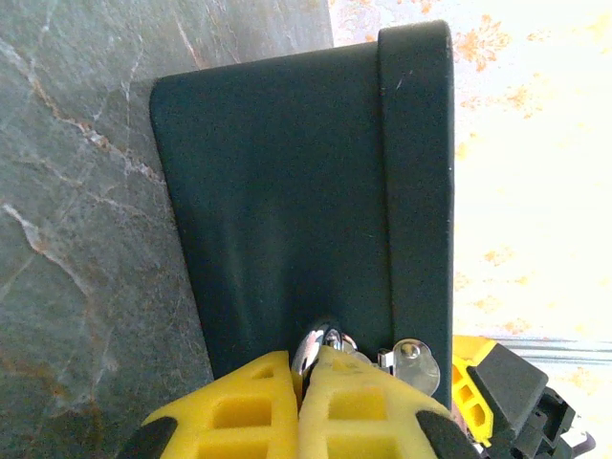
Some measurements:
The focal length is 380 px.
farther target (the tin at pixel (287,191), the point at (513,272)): The point at (513,272).
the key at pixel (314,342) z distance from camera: 8.8 centimeters.
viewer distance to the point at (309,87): 8.4 centimeters.
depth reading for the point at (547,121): 46.8 centimeters.
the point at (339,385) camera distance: 7.2 centimeters.
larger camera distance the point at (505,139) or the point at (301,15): The point at (505,139).
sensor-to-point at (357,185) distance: 8.8 centimeters.
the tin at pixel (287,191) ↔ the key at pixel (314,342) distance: 3.7 centimeters.
